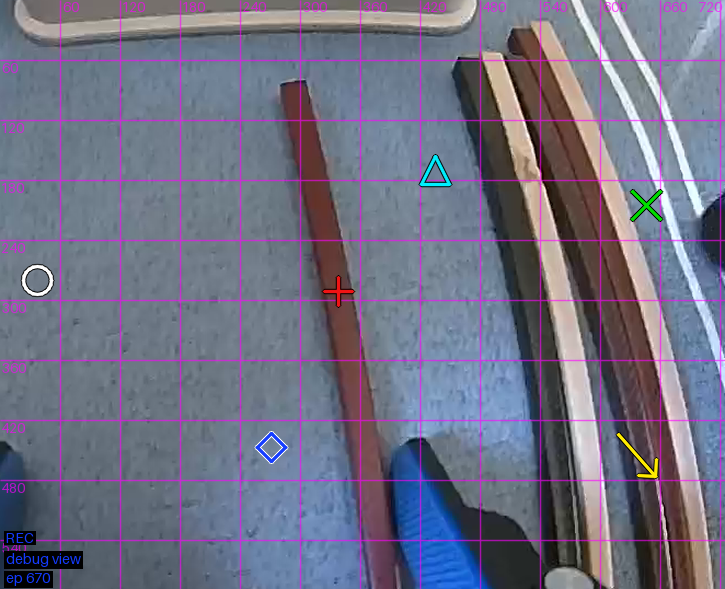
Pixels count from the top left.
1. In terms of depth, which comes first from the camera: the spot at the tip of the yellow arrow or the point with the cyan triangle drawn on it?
The spot at the tip of the yellow arrow is in front.
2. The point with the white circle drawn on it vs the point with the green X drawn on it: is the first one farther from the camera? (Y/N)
N.
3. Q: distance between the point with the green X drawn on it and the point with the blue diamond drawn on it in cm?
About 11 centimeters apart.
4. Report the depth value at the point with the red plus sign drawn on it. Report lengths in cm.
It's roughly 13 centimeters from the lens.
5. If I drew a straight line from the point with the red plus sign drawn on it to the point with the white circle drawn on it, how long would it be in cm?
I'd say 6 centimeters.
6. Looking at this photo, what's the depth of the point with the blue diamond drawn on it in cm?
Roughly 12 centimeters from the viewpoint.
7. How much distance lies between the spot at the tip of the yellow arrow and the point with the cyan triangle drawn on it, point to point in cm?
They're about 8 centimeters apart.
